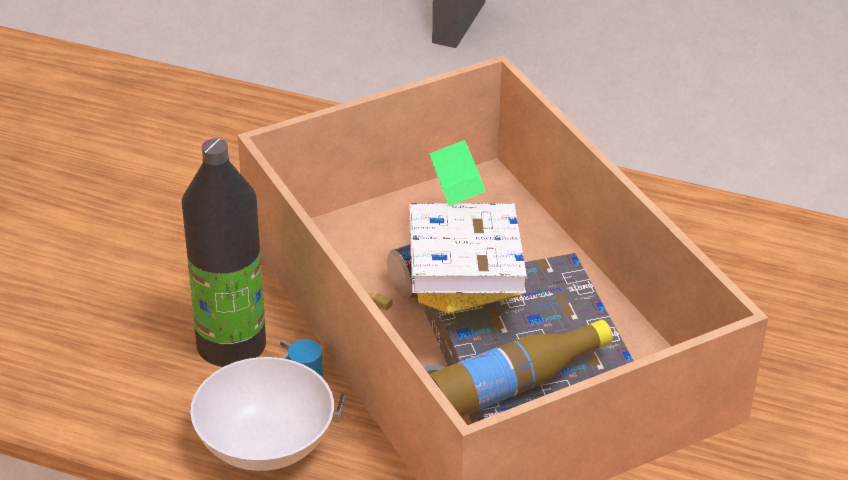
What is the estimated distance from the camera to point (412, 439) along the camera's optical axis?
197.7cm

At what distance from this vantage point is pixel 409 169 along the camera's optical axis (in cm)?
240.1

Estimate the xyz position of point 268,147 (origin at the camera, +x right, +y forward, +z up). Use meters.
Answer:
(-0.203, 2.252, 0.121)

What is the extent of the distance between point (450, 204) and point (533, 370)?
0.298 m

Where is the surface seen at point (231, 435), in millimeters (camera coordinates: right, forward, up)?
(-229, 2049, -232)

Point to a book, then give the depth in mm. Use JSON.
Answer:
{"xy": [465, 248], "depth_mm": 2101}

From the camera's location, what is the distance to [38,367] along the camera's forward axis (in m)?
2.141

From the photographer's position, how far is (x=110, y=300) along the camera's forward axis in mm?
2237

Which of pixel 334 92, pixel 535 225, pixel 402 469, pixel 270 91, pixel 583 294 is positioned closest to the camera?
pixel 402 469

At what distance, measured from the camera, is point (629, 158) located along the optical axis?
13.131 ft

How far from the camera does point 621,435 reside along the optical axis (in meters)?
1.970

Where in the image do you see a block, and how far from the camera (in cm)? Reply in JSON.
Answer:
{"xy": [457, 173], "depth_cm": 220.9}

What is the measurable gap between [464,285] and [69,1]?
106.92 inches

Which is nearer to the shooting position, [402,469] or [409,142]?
[402,469]

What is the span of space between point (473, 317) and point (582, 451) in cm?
26.1

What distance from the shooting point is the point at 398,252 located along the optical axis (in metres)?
2.211

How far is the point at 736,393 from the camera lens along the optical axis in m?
2.035

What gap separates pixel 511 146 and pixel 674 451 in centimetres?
56.3

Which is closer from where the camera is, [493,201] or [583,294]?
[583,294]
